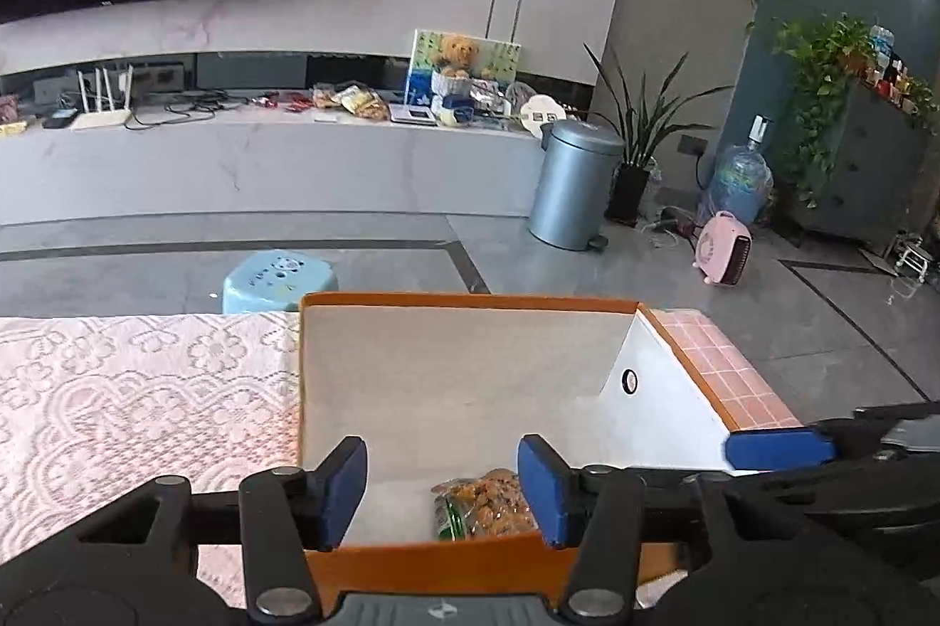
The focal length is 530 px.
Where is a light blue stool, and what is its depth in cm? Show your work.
Pixel: (271, 281)
Opposite edges: (224, 283), (336, 278)
Span in pixels = √((336 − 224)² + (283 − 278)²) = 112 px
True span ≈ 23.4 cm
Distance = focal length × true span / span in pixels = 530 × 23.4 / 112 = 110.7 cm
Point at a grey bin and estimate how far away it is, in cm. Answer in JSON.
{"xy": [583, 153], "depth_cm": 154.9}
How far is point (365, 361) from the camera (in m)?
0.425
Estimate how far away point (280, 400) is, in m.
0.444
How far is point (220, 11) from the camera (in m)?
1.396
